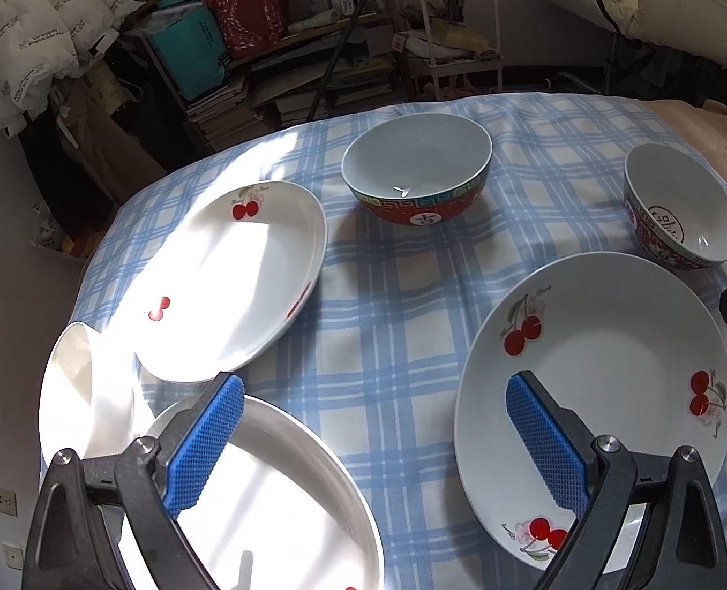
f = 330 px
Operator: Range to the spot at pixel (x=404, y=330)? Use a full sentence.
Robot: In this image, the depth of the spot at pixel (x=404, y=330) is roughly 20.4 cm.
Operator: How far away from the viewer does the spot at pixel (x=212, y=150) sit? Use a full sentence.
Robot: From the look of it, the spot at pixel (x=212, y=150) is 92.6 cm from the camera.
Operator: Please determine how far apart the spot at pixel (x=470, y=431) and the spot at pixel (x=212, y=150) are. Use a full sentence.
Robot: The segment joining the spot at pixel (x=470, y=431) and the spot at pixel (x=212, y=150) has a length of 109.0 cm.
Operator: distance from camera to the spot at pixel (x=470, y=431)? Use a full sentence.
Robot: The spot at pixel (x=470, y=431) is at a depth of 15.1 cm.
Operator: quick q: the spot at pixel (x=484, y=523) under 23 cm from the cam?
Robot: yes
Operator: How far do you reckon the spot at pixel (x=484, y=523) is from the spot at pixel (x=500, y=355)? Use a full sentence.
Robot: The distance from the spot at pixel (x=484, y=523) to the spot at pixel (x=500, y=355) is 9.4 cm.
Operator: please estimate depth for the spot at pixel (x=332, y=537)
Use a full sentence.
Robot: The range from the camera to the spot at pixel (x=332, y=537) is 15.3 cm.
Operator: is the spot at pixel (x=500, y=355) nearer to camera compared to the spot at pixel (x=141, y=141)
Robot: yes
